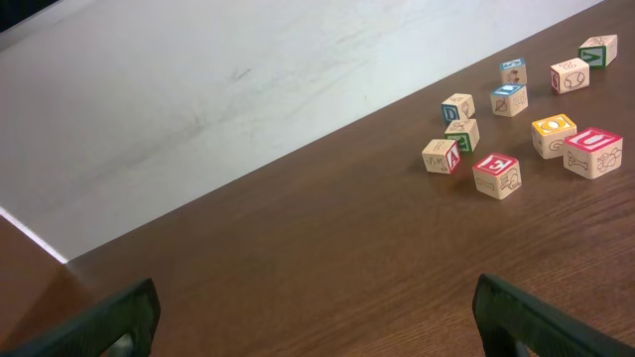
Question: In a sideways sweep starting at the far right edge of the camera view, does the gripper line up with the pale block near 552,128 after or before its current spot?
A) before
B) after
Answer: A

Question: In an unaltered print of this photo, which half, right or left, should you tell a friend to check for the pale block near 552,128?
A) left
B) right
Answer: B

Question: Pushing the butterfly block near 591,149 leftward: does that bring it nearer the image centre?
A) no
B) yes
Answer: B

Question: If the gripper moved sideways into the butterfly block near 591,149, which side of the gripper, left or right, would lead into the contact, as the camera sees it?
A) left
B) right
Answer: B

